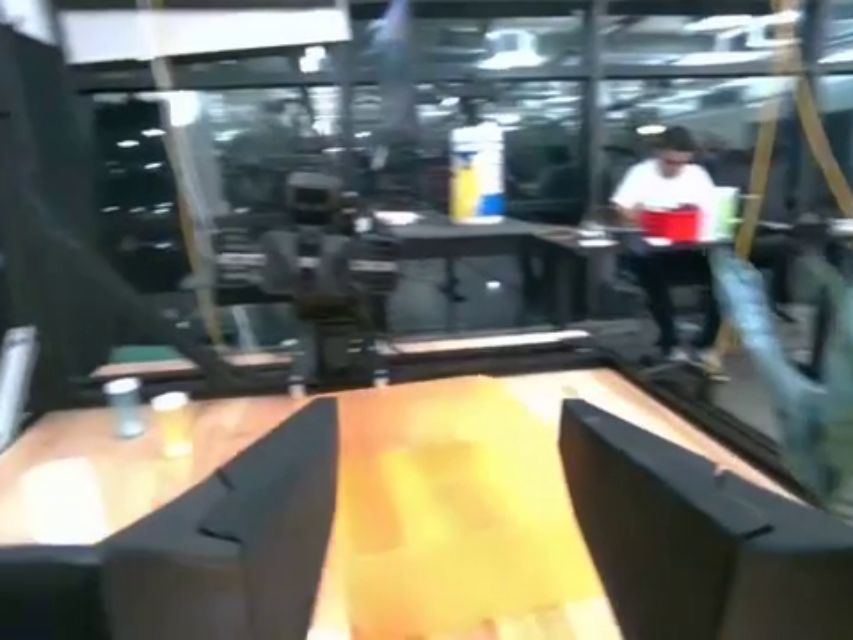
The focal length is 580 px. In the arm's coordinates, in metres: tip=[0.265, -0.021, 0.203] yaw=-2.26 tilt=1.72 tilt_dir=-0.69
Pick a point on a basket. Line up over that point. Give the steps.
Basket: pixel (446, 464)
Where the gripper would land: below the picture
Offset right in the picture: about 0.019 m
Offset up in the picture: about 0.395 m
Picture right, in the arm's axes = (cos(yaw), sin(yaw)) = (cos(-2.26), sin(-2.26)) = (-0.636, -0.772)
Picture up, in the arm's axes = (-sin(yaw), cos(yaw)) = (0.772, -0.636)
Move = offset right * picture right + offset up * picture up = 0.019 * (-0.636, -0.772) + 0.395 * (0.772, -0.636) = (0.293, -0.266) m
New position = tip + move = (0.265, -0.021) + (0.293, -0.266) = (0.558, -0.287) m
Distance to move = sqrt(0.293^2 + (-0.266)^2) = 0.396 m
Already lined up (within 0.02 m)? 0.396 >= 0.02, so no
